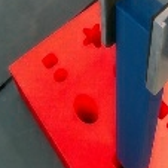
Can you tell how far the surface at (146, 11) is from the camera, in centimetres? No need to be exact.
That's 14cm.
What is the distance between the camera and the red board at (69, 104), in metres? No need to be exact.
0.30m or so.
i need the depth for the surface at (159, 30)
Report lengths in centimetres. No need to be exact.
11cm, roughly.
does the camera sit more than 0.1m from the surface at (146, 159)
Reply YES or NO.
YES
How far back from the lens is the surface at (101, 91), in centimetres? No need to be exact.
Its depth is about 30cm.
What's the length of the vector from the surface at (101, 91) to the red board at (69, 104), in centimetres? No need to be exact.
It comes to 4cm.
